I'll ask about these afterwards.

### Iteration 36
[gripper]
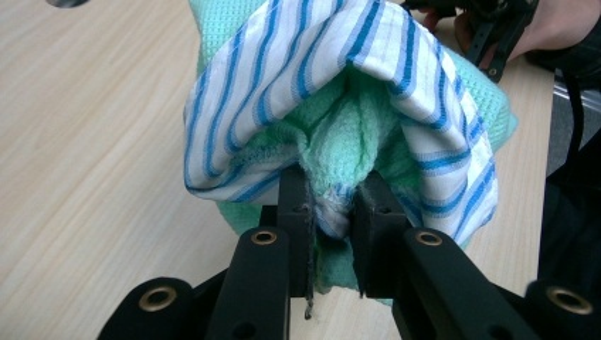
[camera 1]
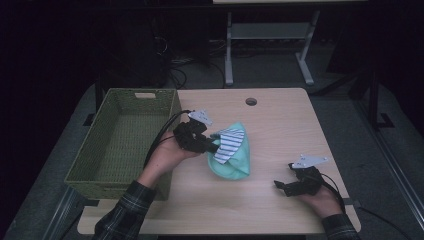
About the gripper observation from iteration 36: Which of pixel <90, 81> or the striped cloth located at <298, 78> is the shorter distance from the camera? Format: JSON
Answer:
{"result": "striped cloth located at <298, 78>"}
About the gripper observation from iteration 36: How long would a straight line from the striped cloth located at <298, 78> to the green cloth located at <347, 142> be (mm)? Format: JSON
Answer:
{"result_mm": 27}

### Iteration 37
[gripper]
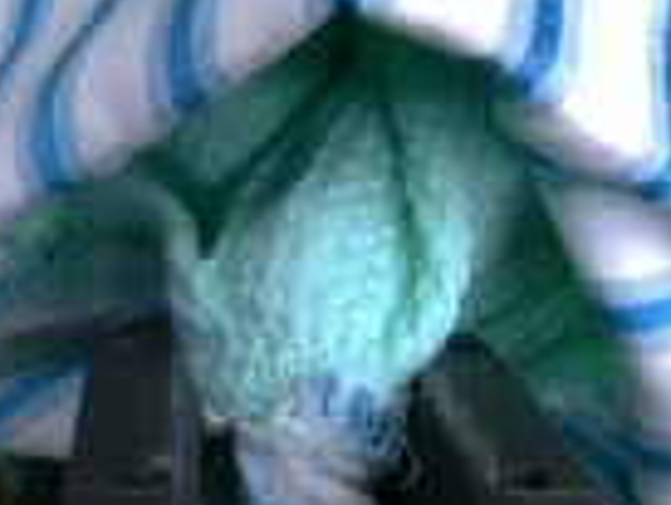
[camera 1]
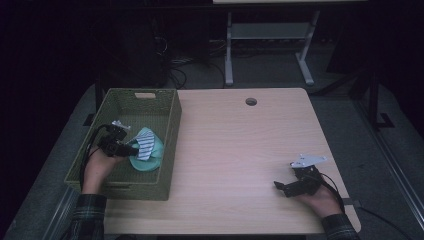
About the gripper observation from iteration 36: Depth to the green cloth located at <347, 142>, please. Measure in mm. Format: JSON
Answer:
{"result_mm": 93}
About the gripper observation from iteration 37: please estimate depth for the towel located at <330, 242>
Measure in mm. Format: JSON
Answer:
{"result_mm": 93}
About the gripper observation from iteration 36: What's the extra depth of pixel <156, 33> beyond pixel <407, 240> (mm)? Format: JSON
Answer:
{"result_mm": 238}
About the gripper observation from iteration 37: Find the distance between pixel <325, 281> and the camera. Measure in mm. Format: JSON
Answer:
{"result_mm": 92}
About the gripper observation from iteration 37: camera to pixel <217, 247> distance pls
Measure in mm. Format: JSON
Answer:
{"result_mm": 96}
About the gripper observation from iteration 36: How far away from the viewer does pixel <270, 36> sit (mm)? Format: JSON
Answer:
{"result_mm": 92}
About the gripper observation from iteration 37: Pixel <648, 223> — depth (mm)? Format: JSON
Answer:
{"result_mm": 84}
